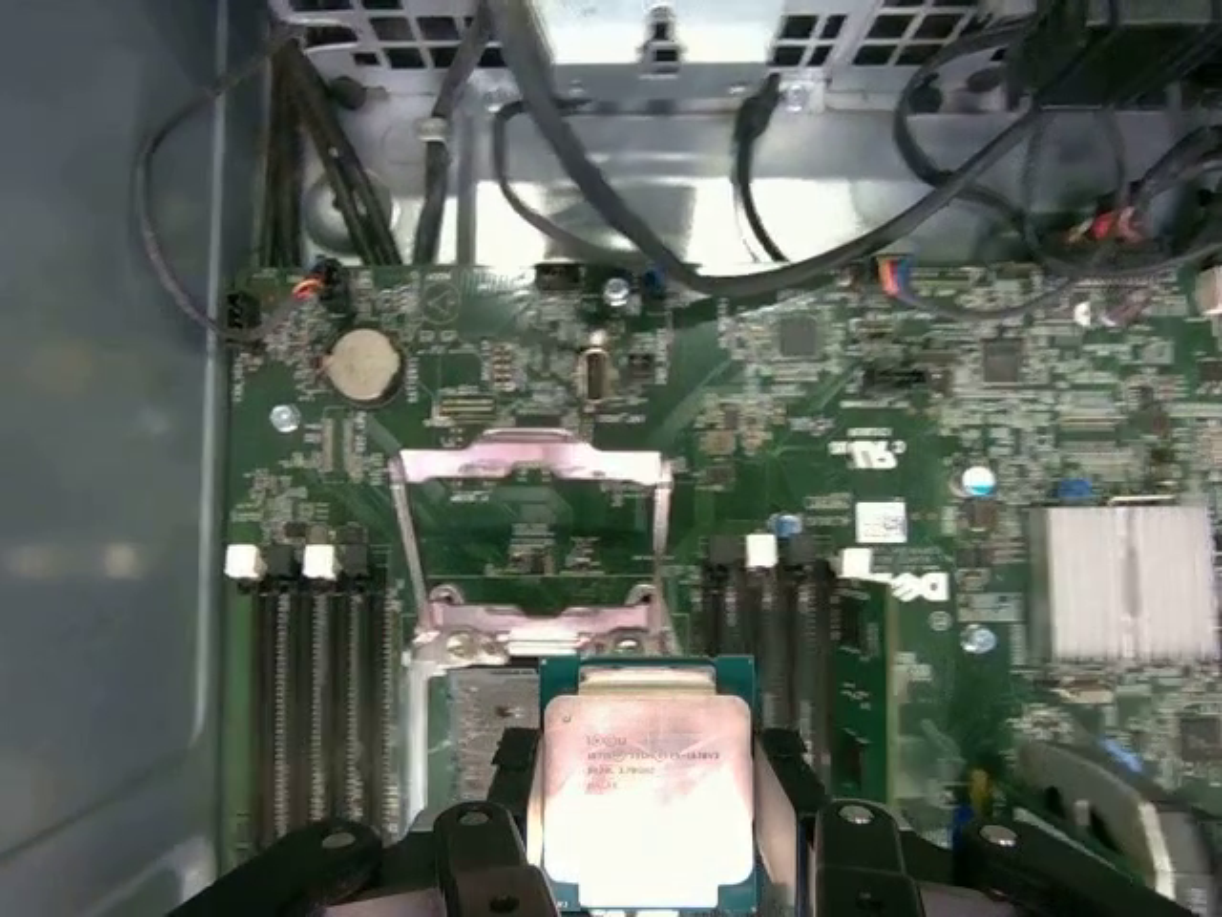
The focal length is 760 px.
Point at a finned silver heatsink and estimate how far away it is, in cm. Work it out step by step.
Position in the image: (1121, 591)
Edges: (1124, 507), (1124, 660)
Span in pixels = 660 − 507 = 153 px
Real span ≈ 4.1 cm
Depth = focal length × real span / span in pixels = 760 × 4.1 / 153 = 20.4 cm
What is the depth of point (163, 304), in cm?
18.8
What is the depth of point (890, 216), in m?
0.232
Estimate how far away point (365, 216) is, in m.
0.231
